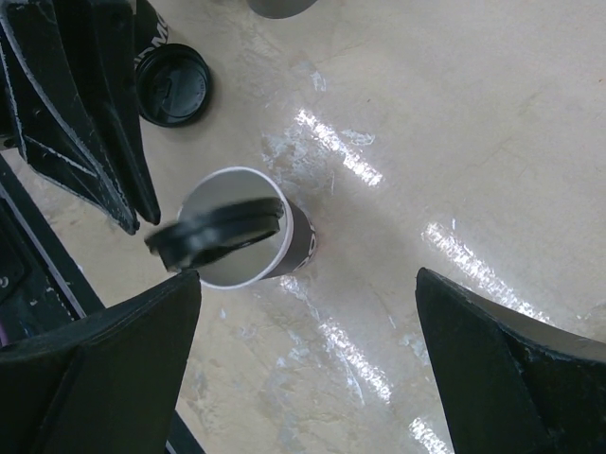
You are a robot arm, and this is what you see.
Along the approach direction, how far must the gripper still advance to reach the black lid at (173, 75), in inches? 12.5
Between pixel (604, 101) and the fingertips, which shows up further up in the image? pixel (604, 101)
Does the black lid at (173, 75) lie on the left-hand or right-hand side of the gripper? left
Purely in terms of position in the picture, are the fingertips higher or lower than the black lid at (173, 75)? lower
